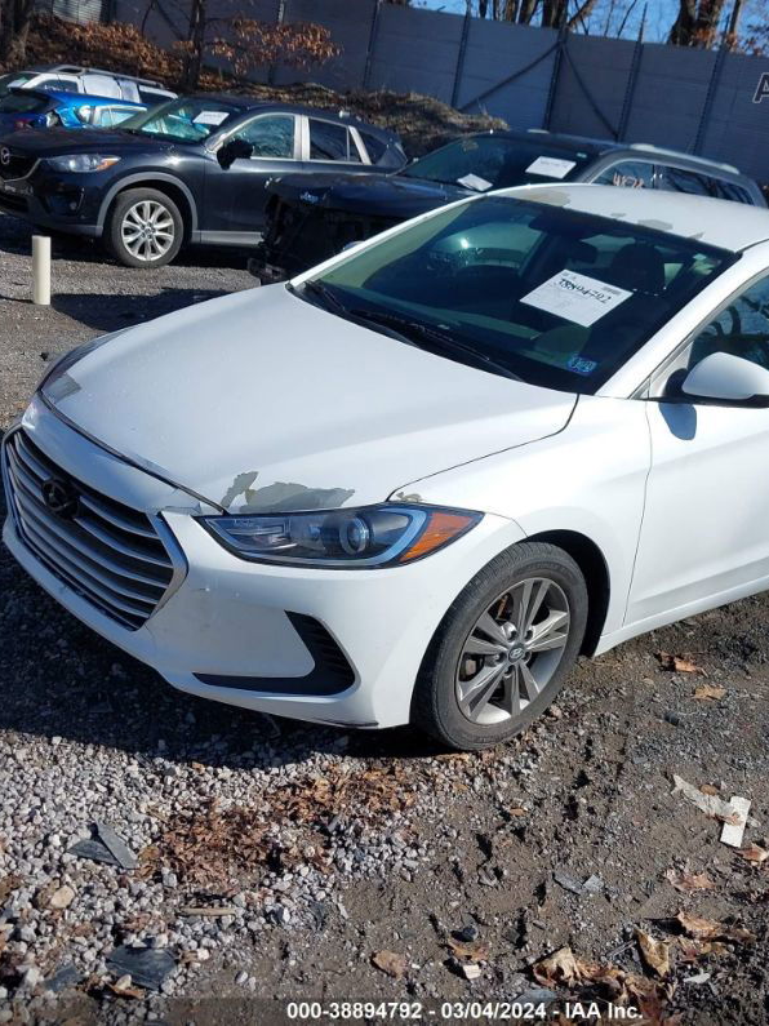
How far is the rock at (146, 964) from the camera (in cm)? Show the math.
Edge pixels: (106, 963), (175, 968)
Real size ≈ 16.9 cm
Apparent size = √((175 − 106)² + (968 − 963)²) = 69 px
Focal length ≈ 1170 px
Distance = focal length × real size / apparent size = 1170 × 16.9 / 69 = 286.6 cm
